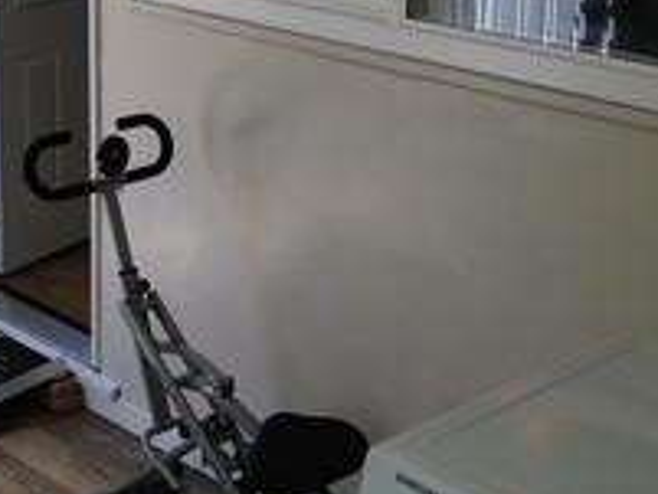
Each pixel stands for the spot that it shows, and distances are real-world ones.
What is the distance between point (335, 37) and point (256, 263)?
2.13 feet

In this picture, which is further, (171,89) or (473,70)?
(171,89)

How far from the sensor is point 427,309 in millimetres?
3189

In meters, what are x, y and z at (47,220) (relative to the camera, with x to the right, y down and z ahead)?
(-0.99, -0.09, 4.91)

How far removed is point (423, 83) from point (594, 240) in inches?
19.8

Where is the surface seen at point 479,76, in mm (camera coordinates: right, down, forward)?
(305, -353, 2971)

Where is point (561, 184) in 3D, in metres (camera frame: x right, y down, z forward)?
(0.45, -0.13, 2.88)

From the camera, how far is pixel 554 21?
2954 mm

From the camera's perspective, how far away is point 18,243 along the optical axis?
4.80 m

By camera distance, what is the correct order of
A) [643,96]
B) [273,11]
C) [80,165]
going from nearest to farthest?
[643,96] < [273,11] < [80,165]

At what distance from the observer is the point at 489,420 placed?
2160 millimetres

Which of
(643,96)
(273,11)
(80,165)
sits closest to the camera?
(643,96)

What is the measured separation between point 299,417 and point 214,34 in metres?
0.99

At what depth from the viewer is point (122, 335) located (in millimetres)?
4035

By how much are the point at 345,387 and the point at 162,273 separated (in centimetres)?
71

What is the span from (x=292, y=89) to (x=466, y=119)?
1.69ft

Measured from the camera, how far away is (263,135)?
3.46 meters

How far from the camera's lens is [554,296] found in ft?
9.67

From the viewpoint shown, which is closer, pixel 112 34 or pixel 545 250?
pixel 545 250

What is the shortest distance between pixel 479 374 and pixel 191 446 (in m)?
0.75

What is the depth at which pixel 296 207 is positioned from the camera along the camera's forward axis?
343 cm

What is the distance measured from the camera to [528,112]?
2.90m

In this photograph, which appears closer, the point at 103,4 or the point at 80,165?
the point at 103,4
